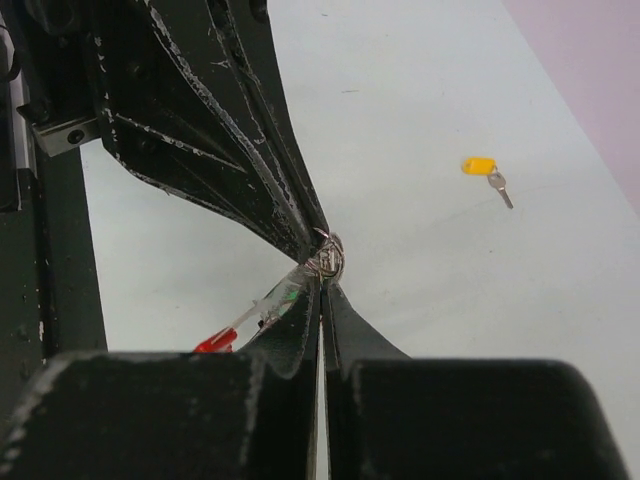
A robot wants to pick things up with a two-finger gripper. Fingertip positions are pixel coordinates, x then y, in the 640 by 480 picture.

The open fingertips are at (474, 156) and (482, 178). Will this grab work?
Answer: Yes

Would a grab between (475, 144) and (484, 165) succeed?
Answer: No

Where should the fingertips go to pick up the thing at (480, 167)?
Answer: [[458, 165], [497, 169]]

